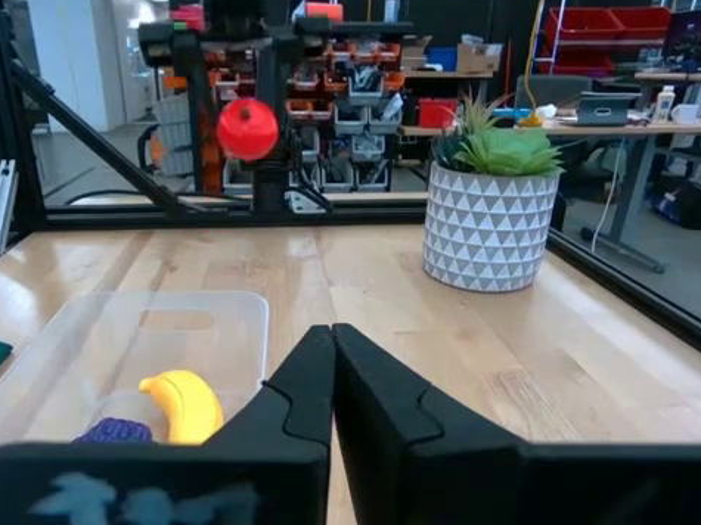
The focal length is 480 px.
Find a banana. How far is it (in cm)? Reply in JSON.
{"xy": [180, 391], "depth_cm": 30.8}
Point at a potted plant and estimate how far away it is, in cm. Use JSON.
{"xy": [495, 164], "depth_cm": 46.4}
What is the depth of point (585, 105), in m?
2.20
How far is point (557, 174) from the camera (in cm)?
46.8
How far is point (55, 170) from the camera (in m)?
3.44
